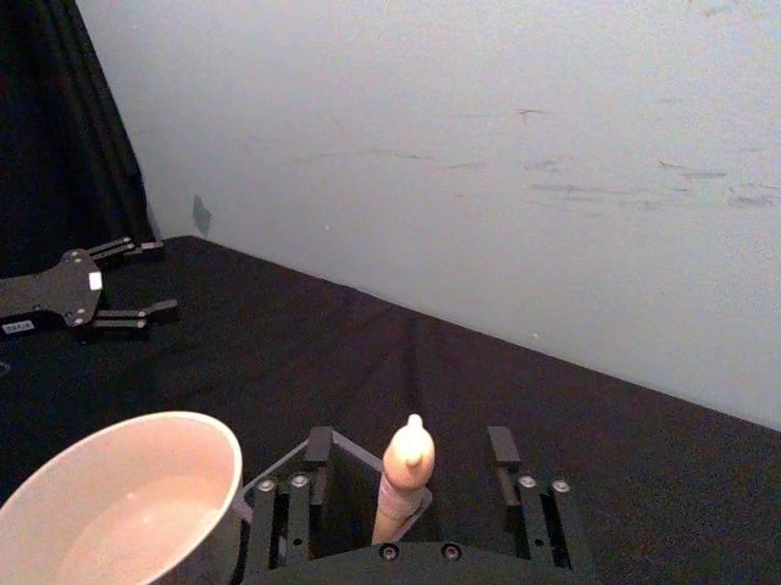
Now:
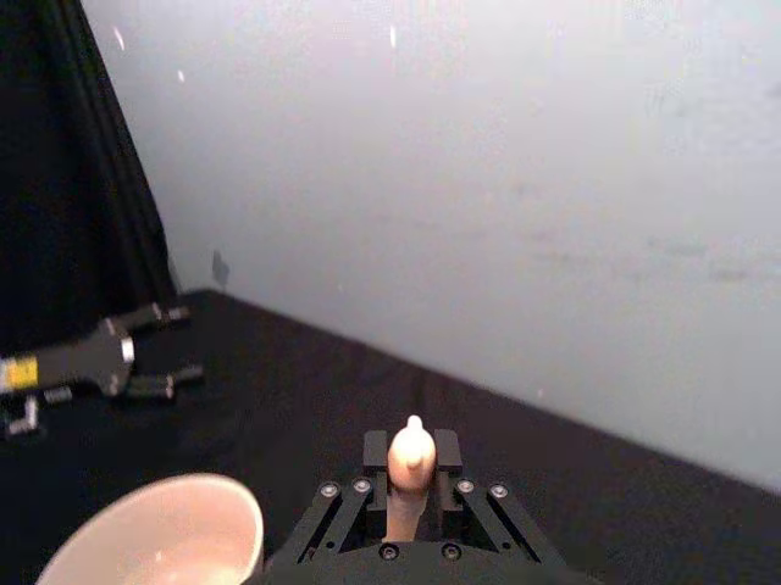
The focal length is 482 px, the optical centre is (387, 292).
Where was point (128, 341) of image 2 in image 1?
[96, 273]
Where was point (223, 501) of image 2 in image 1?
[202, 439]
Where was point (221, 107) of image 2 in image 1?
[198, 31]
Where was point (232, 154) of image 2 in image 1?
[211, 84]
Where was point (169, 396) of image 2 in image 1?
[140, 327]
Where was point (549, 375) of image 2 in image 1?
[547, 317]
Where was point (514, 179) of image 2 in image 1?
[518, 100]
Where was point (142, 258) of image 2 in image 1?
[117, 203]
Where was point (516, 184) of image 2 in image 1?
[520, 106]
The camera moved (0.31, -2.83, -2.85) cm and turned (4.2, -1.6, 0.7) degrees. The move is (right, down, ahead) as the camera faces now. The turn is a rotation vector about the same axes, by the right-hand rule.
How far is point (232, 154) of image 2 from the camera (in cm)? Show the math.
Match in image 1: (211, 84)
Lens distortion: small
With the camera's turn undone = (211, 84) rotated by (-4.2, 1.6, -0.7) degrees = (229, 128)
Parallax in y = 128 - 154 = -26 px
Pixels from centre = 128 - 292 = -164 px
Depth = (focal length × move down - pixels from centre × move ahead) / parallax = (482 × (-2.83) - (-164) × (-2.85)) / (-26) = (-1364.06 - 467.4) / (-26) = -1831.46 / (-26) = 70.4 cm
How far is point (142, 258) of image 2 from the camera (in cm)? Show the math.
Match in image 1: (117, 203)
Lens distortion: small
With the camera's turn undone = (117, 203) rotated by (-4.2, 1.6, -0.7) degrees = (136, 243)
Parallax in y = 243 - 258 = -15 px
Pixels from centre = 243 - 292 = -49 px
Depth = (focal length × move down - pixels from centre × move ahead) / parallax = (482 × (-2.83) - (-49) × (-2.85)) / (-15) = (-1364.06 - 139.65) / (-15) = -1503.71 / (-15) = 100.2 cm
